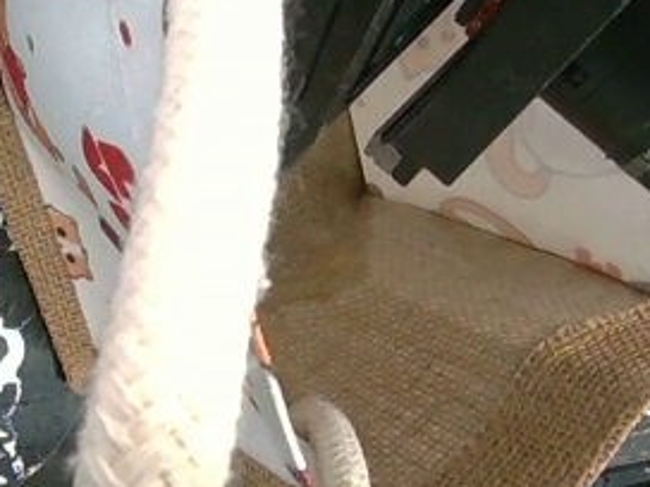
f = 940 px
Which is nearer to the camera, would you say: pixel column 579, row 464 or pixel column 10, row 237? pixel column 579, row 464
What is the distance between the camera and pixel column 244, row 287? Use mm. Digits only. 69
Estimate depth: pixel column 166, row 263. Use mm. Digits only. 66
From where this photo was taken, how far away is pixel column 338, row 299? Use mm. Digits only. 295
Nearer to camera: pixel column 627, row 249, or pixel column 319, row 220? pixel column 627, row 249
